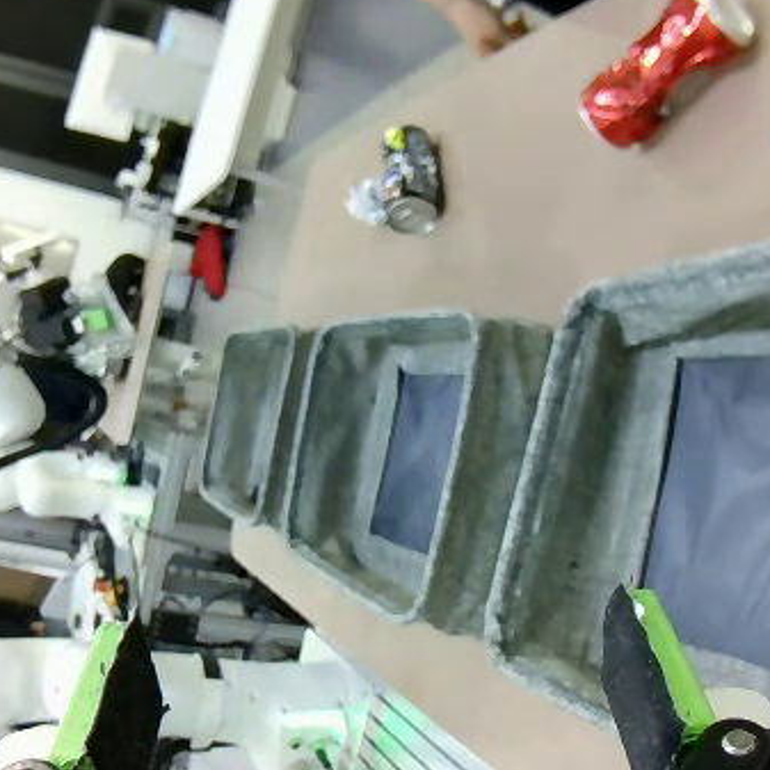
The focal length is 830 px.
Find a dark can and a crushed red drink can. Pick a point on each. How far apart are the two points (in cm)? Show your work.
Dark can: pixel (410, 186), depth ≈ 79.5 cm
Crushed red drink can: pixel (704, 30), depth ≈ 43.3 cm
Difference across the image ≈ 15.4 cm
Depth difference = 79.5 − 43.3 = 36.2 cm
Distance = √(difference across the image² + depth difference²) = √(15.4² + 36.2²) = 39.3 cm
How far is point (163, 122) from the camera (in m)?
4.127
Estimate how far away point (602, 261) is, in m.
0.557
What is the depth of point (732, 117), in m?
0.455
